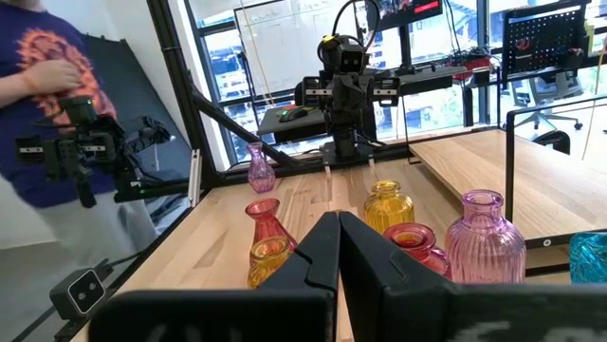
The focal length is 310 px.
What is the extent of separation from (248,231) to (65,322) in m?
0.269

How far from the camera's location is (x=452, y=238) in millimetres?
258

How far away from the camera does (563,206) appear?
0.355 m

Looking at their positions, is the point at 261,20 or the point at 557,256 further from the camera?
the point at 261,20

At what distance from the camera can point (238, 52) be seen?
279.5 centimetres

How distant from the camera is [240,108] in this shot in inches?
119.17

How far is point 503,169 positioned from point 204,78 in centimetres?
291.4

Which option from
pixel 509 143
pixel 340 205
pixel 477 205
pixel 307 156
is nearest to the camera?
pixel 477 205

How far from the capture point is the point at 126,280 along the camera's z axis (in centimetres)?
46.6

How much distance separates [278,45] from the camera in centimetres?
267.7

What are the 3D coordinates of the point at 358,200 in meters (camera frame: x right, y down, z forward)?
(0.091, 0.056, 0.575)

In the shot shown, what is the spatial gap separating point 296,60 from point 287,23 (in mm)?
307

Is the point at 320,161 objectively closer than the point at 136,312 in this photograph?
No

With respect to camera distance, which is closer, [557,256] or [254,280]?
[254,280]

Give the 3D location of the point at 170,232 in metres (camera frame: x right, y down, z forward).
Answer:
(-0.273, 0.120, 0.599)

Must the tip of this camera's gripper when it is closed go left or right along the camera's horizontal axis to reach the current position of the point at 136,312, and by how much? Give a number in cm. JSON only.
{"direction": "left", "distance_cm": 3.1}

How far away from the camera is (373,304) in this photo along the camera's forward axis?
0.066 meters

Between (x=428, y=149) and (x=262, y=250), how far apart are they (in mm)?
487

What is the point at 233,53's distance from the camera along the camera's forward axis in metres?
2.873

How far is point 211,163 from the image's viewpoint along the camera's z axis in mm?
793

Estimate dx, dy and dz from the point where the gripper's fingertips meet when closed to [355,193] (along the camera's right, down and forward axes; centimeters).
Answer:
(7.8, 2.6, 50.1)

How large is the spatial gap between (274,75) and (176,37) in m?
2.131

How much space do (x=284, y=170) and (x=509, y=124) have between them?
566 millimetres

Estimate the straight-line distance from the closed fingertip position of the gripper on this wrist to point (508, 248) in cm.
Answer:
19.4

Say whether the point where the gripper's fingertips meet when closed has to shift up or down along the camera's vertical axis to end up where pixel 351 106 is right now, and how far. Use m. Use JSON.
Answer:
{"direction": "up", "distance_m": 0.128}

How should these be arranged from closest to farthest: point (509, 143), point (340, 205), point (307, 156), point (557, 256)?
point (509, 143)
point (557, 256)
point (340, 205)
point (307, 156)

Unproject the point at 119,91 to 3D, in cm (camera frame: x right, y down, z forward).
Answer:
(-143.1, -58.9, 228.3)
